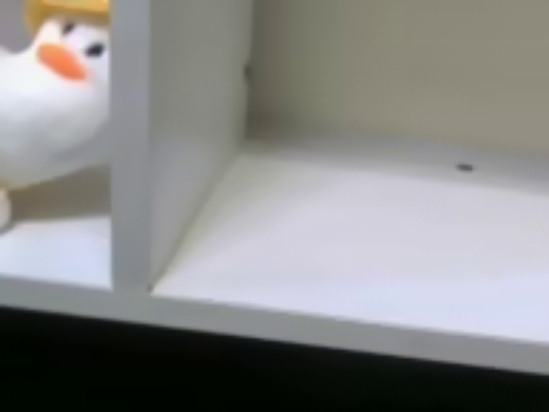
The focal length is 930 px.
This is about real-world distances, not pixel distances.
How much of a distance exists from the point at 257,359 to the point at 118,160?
173 millimetres

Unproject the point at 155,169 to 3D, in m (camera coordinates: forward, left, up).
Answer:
(0.321, 0.038, 0.012)

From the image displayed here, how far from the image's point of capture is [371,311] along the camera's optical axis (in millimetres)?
322

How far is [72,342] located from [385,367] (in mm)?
153

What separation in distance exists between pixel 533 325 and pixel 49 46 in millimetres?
197

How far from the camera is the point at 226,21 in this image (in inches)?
16.04

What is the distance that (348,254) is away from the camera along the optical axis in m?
0.362

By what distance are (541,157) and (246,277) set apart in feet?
0.690

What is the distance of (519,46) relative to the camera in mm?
462

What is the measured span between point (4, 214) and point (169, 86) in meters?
0.083

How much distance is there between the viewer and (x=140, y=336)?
47.5cm

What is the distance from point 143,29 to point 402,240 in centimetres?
13.7

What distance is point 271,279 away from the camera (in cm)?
34.1

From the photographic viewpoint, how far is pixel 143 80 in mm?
307

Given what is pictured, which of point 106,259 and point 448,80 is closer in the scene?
point 106,259

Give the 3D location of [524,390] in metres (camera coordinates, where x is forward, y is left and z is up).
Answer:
(0.438, -0.122, -0.090)

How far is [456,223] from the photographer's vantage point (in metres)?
0.397

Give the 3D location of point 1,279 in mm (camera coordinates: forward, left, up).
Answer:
(332, 92, -26)

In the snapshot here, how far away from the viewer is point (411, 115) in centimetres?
48.5
